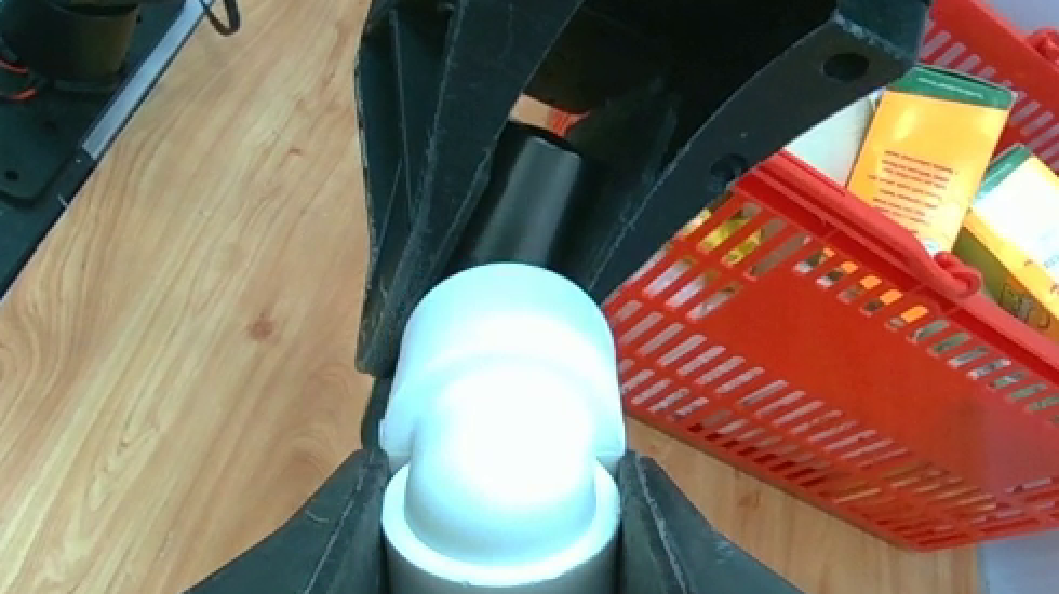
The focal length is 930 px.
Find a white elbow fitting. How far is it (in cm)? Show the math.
Position in the image: (500, 435)
Opposite edges: (385, 500), (617, 500)
Apparent span = 617 - 385 = 232 px
Actual span ≈ 3.2 cm
Depth = focal length * actual span / apparent span = 930 * 3.2 / 232 = 12.8 cm
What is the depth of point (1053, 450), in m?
0.539
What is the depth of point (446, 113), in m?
0.172
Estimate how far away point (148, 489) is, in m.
0.436
